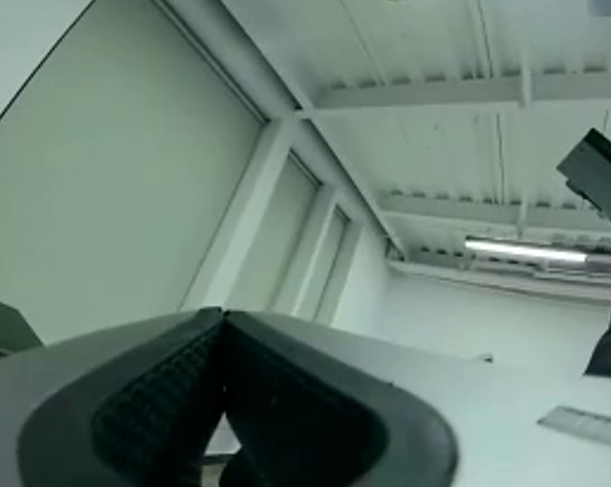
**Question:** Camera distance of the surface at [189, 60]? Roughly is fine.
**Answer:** 191 cm

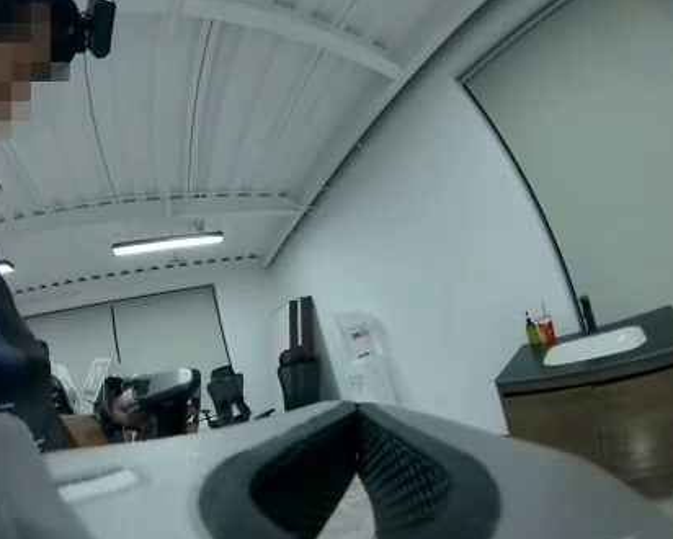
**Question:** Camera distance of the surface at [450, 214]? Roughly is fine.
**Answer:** 151 cm

